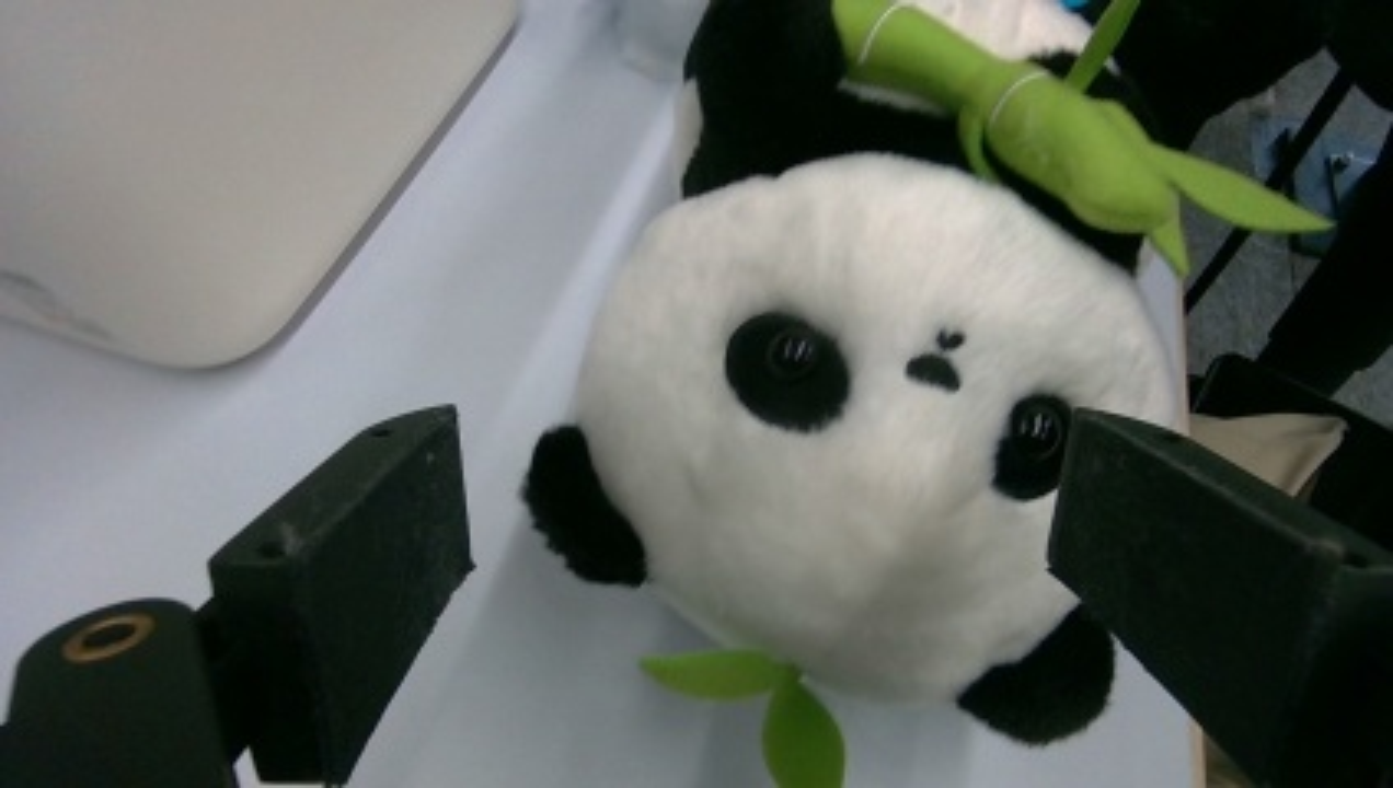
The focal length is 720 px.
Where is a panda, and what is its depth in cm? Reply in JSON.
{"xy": [868, 320], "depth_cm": 13.2}
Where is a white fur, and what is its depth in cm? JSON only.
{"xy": [842, 549], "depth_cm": 13.0}
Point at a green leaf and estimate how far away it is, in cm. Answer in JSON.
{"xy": [806, 750], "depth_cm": 15.6}
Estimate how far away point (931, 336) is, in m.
0.128
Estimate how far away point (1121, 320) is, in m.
0.140
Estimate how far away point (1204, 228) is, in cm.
118.8
